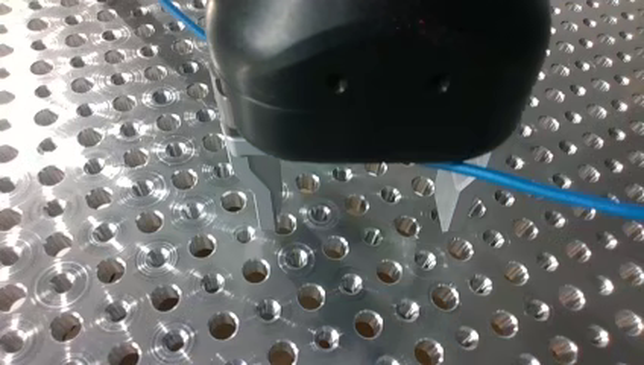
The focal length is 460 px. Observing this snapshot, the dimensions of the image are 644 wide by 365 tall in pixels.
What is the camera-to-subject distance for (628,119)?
0.212m

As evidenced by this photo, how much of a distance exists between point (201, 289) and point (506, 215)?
0.375ft

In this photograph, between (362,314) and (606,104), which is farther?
(606,104)

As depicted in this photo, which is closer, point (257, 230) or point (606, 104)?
point (257, 230)

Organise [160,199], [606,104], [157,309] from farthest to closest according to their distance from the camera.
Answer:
[606,104], [160,199], [157,309]

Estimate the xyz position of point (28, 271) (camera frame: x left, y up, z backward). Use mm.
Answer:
(94, -23, -145)

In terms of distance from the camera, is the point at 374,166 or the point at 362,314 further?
the point at 374,166

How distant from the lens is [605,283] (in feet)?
0.540

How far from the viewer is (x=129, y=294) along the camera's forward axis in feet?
0.473

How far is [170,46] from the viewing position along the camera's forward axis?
0.207m

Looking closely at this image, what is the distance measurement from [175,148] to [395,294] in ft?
0.323

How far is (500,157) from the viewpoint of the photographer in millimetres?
191

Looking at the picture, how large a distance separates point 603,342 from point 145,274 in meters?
0.151

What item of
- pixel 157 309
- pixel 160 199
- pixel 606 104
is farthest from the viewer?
pixel 606 104

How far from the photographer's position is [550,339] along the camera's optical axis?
15.1 centimetres

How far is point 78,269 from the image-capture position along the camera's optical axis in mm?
147

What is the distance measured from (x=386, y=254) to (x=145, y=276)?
0.080 m

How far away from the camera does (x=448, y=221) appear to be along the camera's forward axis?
15.7cm

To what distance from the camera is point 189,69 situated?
0.201m

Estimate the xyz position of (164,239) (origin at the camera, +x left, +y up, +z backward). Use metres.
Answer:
(0.055, -0.014, -0.156)

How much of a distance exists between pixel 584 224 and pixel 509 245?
33mm

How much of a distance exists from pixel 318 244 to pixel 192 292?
4.4 centimetres

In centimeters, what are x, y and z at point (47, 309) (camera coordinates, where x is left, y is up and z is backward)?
(8.4, -3.4, -13.9)
